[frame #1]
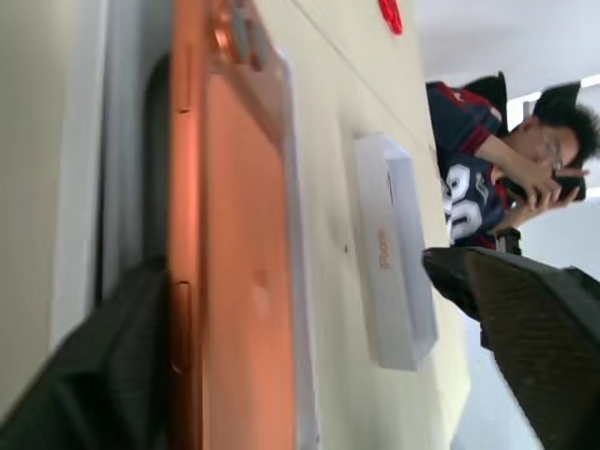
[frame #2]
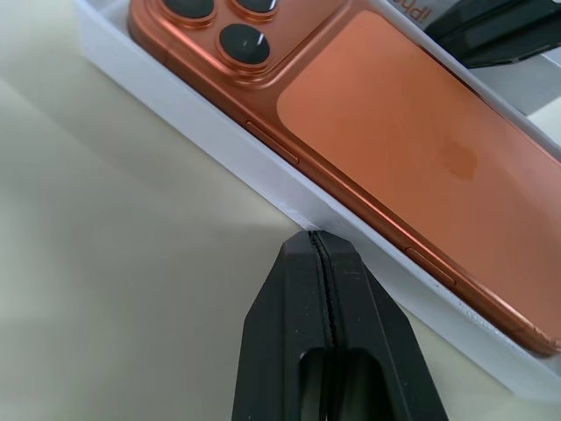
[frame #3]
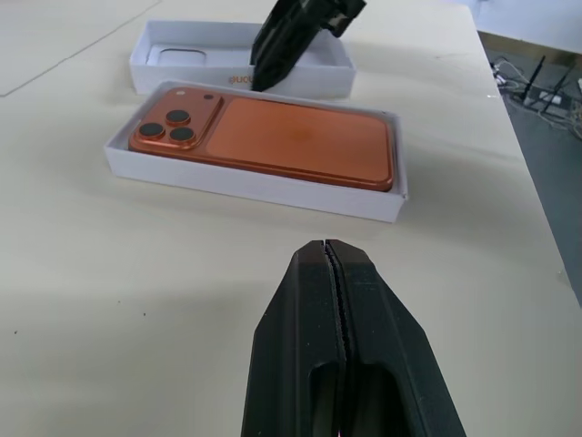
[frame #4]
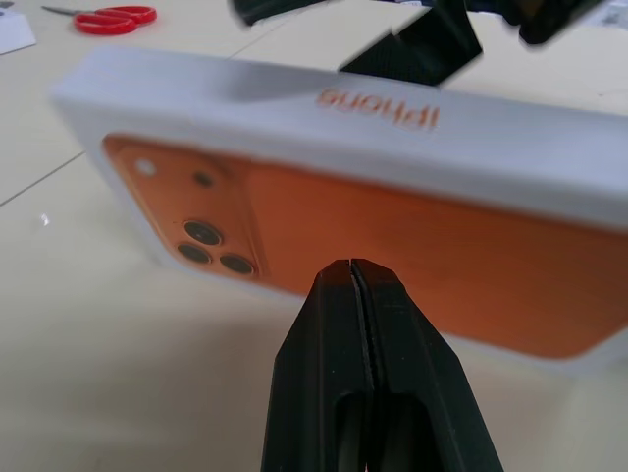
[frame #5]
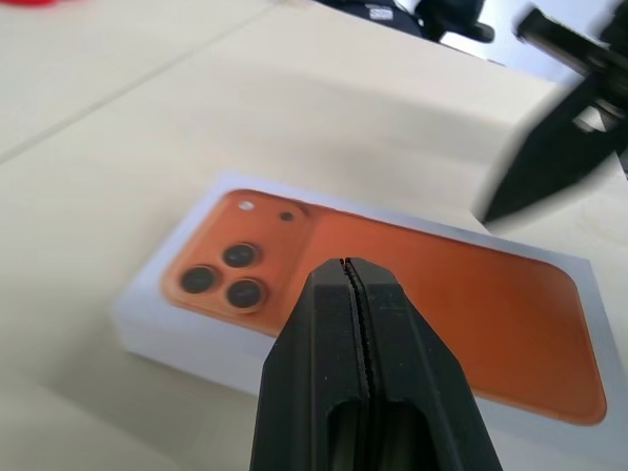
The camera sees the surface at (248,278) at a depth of 5.8 inches.
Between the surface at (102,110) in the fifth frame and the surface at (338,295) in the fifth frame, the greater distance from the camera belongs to the surface at (102,110) in the fifth frame.
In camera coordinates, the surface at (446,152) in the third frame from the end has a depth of 10.6 inches.
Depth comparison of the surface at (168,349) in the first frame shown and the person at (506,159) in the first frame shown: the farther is the person at (506,159) in the first frame shown.
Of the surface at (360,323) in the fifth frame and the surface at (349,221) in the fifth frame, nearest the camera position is the surface at (360,323) in the fifth frame.
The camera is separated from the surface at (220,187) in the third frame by 8.3 inches.
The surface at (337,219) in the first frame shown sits 10.3 inches from the camera.
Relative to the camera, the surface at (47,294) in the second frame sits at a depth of 3.3 inches.
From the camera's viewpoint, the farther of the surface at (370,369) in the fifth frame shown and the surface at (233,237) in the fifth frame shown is the surface at (233,237) in the fifth frame shown.
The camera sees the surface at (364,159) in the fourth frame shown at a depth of 3.6 inches.
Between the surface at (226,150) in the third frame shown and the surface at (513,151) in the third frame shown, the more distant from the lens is the surface at (513,151) in the third frame shown.
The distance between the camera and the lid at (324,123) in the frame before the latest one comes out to 3.6 inches.
